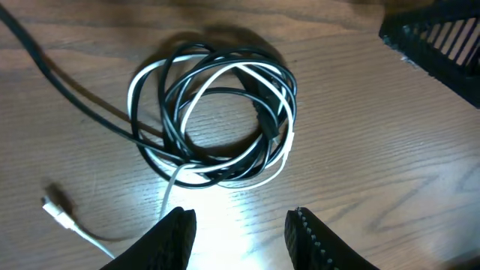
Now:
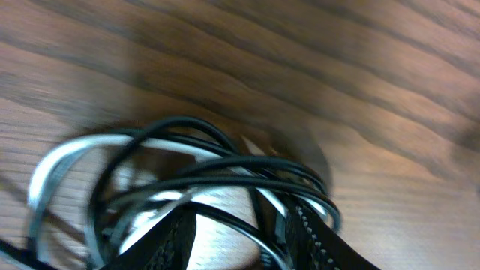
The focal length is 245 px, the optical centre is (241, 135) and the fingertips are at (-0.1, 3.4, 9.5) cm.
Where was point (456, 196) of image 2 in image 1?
[370, 38]
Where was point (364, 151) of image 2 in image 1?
[293, 26]
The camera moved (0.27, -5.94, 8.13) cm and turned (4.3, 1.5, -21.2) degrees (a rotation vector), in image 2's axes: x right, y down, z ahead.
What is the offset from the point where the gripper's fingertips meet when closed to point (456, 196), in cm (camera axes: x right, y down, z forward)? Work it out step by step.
In image 1: (370, 38)
Lens distortion: small
With the camera's turn undone = (370, 38) rotated by (-4.3, -1.5, 21.2) degrees = (382, 109)
Shift in y = 109 - 196 = -87 px
Pixels from centre = 109 - 135 = -26 px
Depth = (focal length * move down - pixels from centre * move ahead) / shift = (245 * (-5.94) - (-26) * 8.13) / (-87) = (-1455.3 - (-211.38)) / (-87) = -1243.92 / (-87) = 14.3 cm
Right of the camera: about 12.7 cm
Down from the camera: about 3.6 cm
From the fingertips = (right, down, depth) - fingertips = (12.7, 3.6, 14.3) - (-0.1, 3.4, 9.5) = (12.8, 0.2, 4.8) cm
Between the fingers? no
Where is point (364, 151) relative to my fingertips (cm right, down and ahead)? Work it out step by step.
In image 1: (293, 26)
Lens distortion: small
With the camera's turn undone = (293, 26) rotated by (-4.3, -1.5, 21.2) degrees = (317, 71)
Shift in y = 71 - 151 = -80 px
Pixels from centre = 71 - 135 = -64 px
Depth = (focal length * move down - pixels from centre * move ahead) / shift = (245 * (-5.94) - (-64) * 8.13) / (-80) = (-1455.3 - (-520.32)) / (-80) = -934.98 / (-80) = 11.7 cm
Right of the camera = (x - centre x) * depth / focal length = (364 - 241) * 11.7 / 245 = 5.9 cm
Down from the camera = (y - centre y) * depth / focal length = (151 - 135) * 11.7 / 245 = 0.8 cm
From the fingertips = (right, down, depth) - fingertips = (5.9, 0.8, 11.7) - (-0.1, 3.4, 9.5) = (6.0, -2.6, 2.2) cm
Between the fingers? no
